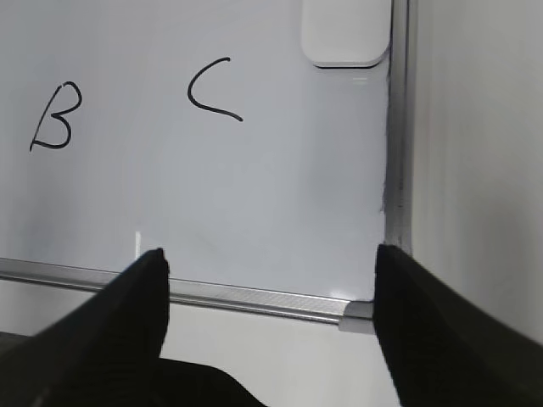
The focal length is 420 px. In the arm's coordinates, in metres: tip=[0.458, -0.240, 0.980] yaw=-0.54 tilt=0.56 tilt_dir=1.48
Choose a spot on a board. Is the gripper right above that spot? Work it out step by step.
Board: pixel (242, 167)
Where the gripper would land: (331, 239)
Error right in the image ~ -0.070 m
Error up in the image ~ 0.056 m
Image right, in the arm's axes = (cos(yaw), sin(yaw)) = (cos(-0.54), sin(-0.54)) = (0.858, -0.514)
Image up, in the arm's axes = (-sin(yaw), cos(yaw)) = (0.514, 0.858)
Move = error right * image right + error up * image up = -0.070 * (0.858, -0.514) + 0.056 * (0.514, 0.858) = (-0.031, 0.084) m
New position = tip + move = (0.458, -0.240) + (-0.031, 0.084) = (0.427, -0.156) m
Distance to move = sqrt((-0.031)**2 + 0.084**2) = 0.090 m
Lined up (within 0.02 m)? 0.090 >= 0.02, so no
